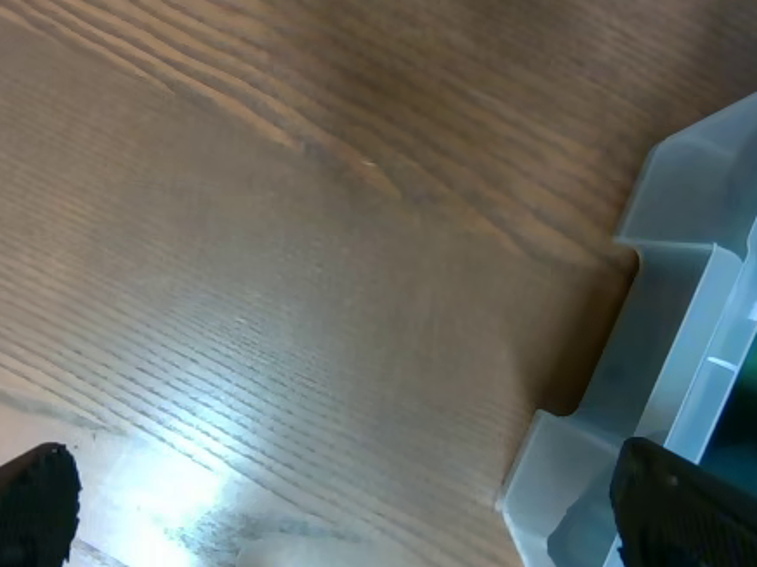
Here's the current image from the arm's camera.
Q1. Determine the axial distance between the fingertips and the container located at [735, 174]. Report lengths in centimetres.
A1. 16.7 cm

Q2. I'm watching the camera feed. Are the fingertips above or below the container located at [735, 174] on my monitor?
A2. below

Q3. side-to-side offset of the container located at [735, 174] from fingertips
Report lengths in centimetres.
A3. right: 17.6 cm

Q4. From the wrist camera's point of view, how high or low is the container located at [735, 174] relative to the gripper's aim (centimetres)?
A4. up: 0.3 cm

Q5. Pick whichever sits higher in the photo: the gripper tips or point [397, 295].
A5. point [397, 295]

